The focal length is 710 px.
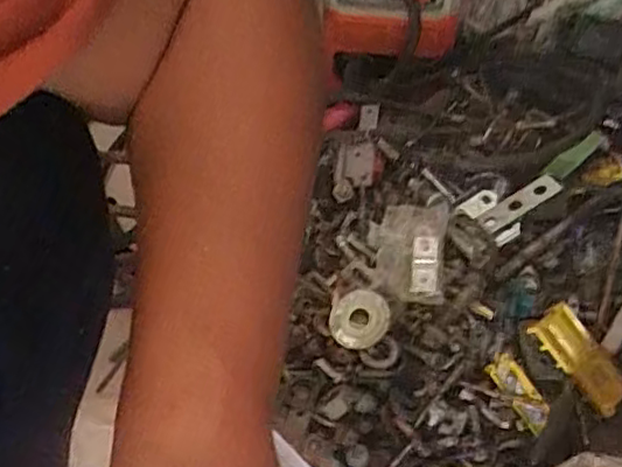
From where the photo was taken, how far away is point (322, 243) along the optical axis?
0.593 meters

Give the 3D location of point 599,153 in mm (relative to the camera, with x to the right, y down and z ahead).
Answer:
(249, -69, 606)

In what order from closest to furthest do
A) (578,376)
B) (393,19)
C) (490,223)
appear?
(578,376) → (490,223) → (393,19)

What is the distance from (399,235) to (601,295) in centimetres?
16.1

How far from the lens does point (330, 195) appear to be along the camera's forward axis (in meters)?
0.611

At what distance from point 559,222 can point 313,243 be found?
20.1 cm

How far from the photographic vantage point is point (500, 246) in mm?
558

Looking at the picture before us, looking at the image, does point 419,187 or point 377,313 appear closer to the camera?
point 377,313

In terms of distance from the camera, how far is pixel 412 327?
54.0 centimetres

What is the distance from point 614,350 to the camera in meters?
0.534

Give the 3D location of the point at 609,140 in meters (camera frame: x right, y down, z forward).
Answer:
(0.262, -0.081, 0.615)

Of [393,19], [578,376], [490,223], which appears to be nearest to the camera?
[578,376]

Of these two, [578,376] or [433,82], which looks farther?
[433,82]

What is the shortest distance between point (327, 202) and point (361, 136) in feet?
0.215

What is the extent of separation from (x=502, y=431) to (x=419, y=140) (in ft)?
0.876

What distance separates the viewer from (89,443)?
21.53 inches

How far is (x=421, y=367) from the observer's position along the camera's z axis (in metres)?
0.532

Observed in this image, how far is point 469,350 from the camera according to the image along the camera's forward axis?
525mm

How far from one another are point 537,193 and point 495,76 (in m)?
0.145

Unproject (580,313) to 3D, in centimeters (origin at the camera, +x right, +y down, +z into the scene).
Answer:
(20.2, 6.0, 52.6)

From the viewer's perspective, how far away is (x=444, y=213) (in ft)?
1.880

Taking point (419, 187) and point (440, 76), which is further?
point (440, 76)

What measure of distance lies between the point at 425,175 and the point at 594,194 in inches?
5.44
